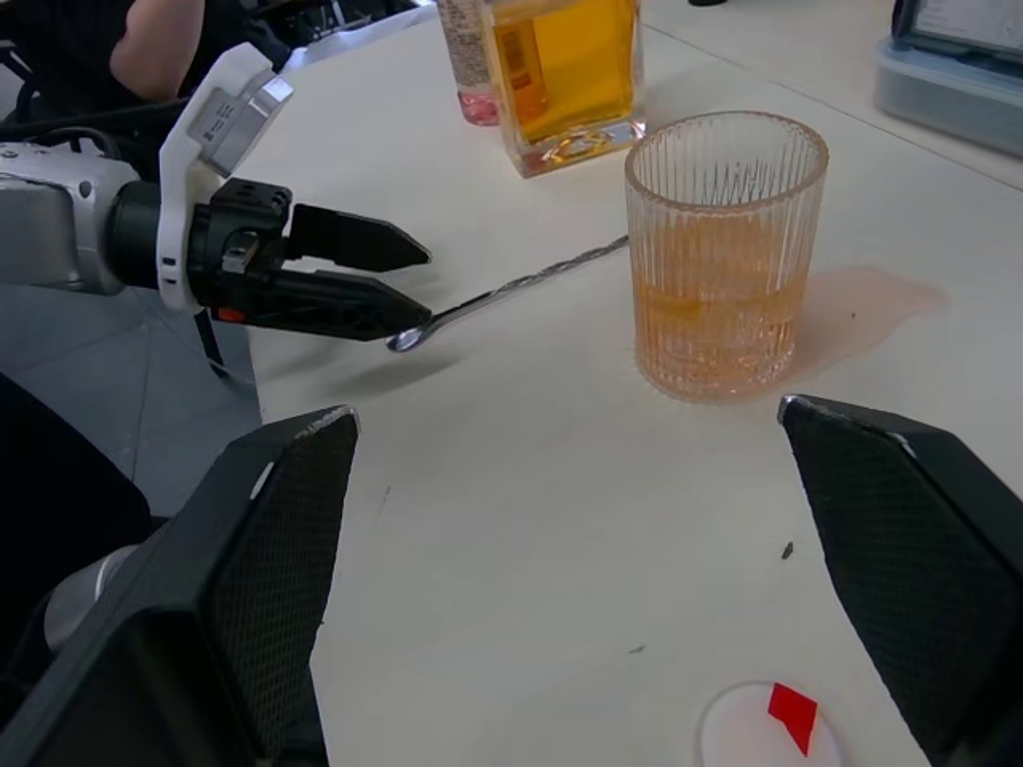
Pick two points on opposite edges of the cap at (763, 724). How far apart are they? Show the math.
Real span: about 3.4 cm
Edge pixels: (700, 724), (828, 724)
Span in the image = 828 - 700 = 128 px
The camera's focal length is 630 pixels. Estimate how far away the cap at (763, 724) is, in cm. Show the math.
Depth = focal length * real span / span in the image = 630 * 3.4 / 128 = 16.7 cm
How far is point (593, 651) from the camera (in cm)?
20.3
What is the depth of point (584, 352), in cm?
29.6
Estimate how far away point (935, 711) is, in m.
0.07
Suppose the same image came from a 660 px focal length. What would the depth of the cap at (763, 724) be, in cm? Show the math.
Depth = focal length * real span / span in the image = 660 * 3.4 / 128 = 17.5 cm
